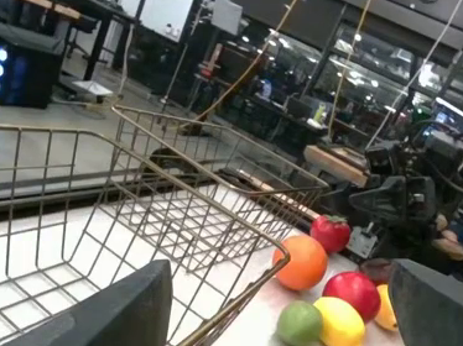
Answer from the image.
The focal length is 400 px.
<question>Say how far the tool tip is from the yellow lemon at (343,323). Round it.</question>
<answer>35 centimetres.</answer>
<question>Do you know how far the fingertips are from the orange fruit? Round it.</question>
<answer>41 centimetres.</answer>
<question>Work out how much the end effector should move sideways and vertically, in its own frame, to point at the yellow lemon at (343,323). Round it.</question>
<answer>Right: 10 centimetres; down: 21 centimetres.</answer>
